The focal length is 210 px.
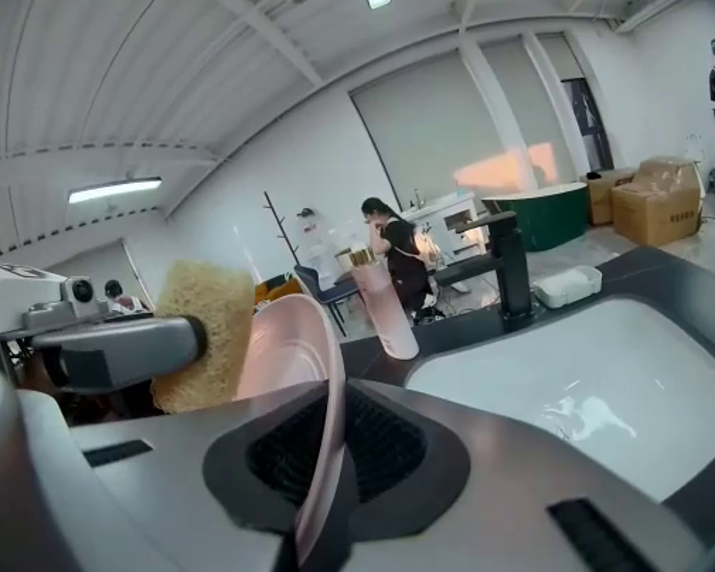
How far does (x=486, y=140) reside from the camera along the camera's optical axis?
217.3cm

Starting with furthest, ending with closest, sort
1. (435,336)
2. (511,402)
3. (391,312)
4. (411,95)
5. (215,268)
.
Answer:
(411,95)
(435,336)
(391,312)
(511,402)
(215,268)

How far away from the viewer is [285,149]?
2582 millimetres

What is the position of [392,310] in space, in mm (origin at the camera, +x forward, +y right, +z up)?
(355, 59, -41)

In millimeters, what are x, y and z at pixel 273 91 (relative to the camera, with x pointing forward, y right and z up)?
(1983, -1019, 2439)

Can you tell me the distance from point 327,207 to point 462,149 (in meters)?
1.923

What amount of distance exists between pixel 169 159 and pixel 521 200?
4.106 metres

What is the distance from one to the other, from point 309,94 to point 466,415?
3291 millimetres

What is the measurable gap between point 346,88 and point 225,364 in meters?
3.329

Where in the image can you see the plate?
[283, 344]

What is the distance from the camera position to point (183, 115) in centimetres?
154.5

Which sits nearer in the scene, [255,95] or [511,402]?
[511,402]

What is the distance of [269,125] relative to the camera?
2.468 metres

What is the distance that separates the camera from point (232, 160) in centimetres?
275.2

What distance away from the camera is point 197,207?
318.4 centimetres

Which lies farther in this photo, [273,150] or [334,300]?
[273,150]

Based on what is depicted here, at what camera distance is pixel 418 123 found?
226.9 cm

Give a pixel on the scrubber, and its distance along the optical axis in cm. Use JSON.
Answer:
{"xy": [213, 330], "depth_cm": 9.9}

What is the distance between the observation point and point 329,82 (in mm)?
2028
